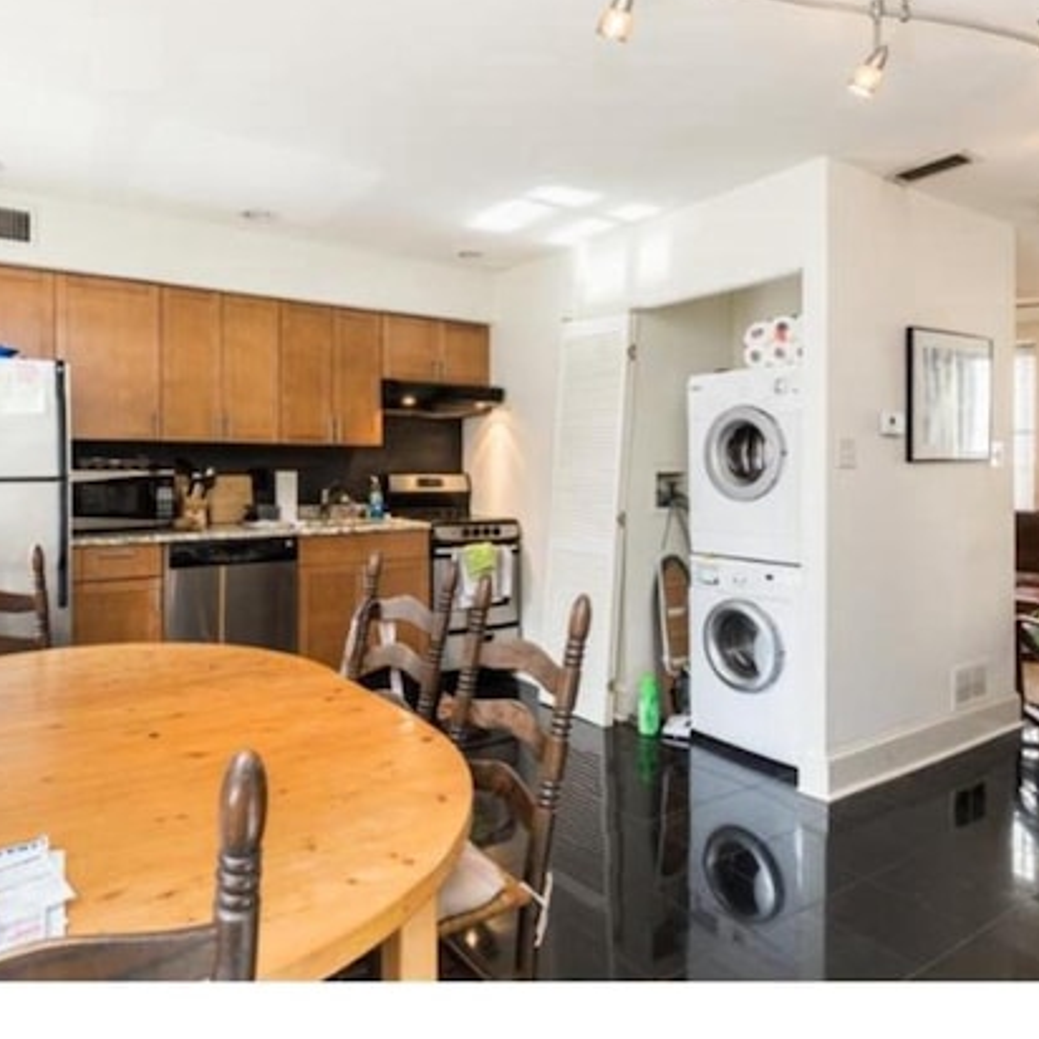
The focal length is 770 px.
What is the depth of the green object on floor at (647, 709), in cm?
377.5
